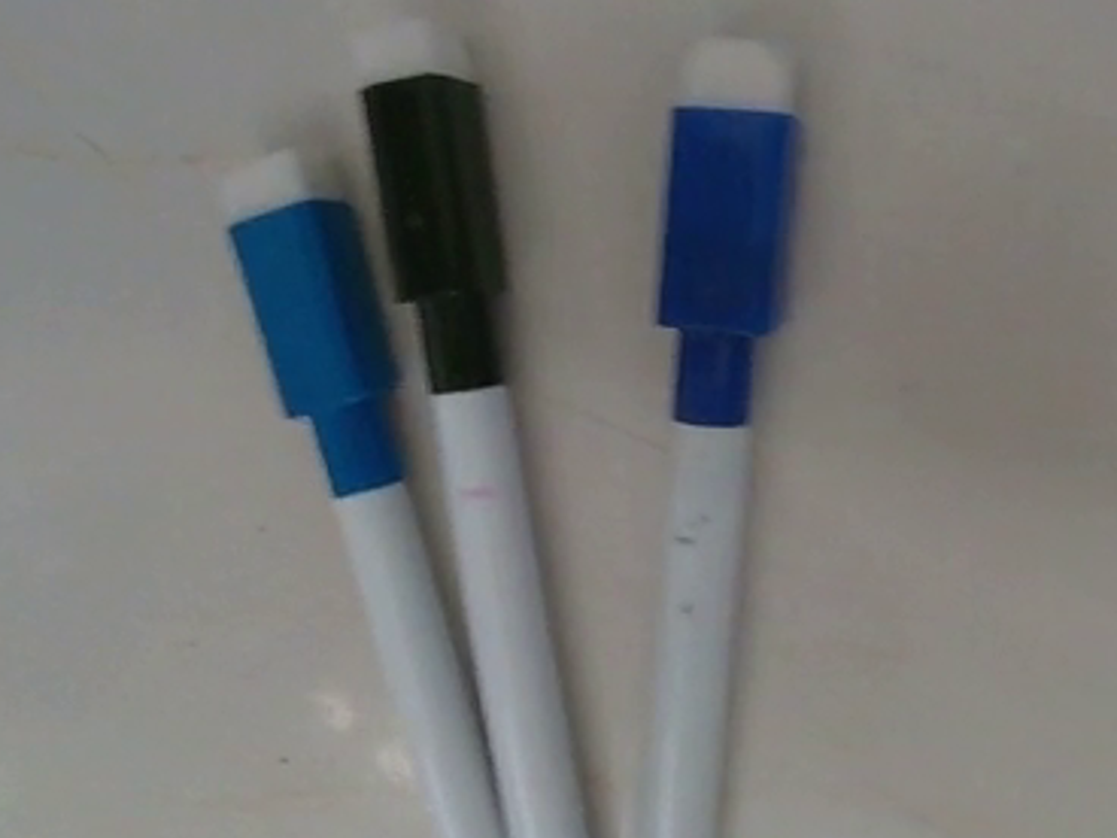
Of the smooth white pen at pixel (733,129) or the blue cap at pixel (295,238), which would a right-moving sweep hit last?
the smooth white pen
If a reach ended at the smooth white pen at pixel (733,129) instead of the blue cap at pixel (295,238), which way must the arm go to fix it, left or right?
left
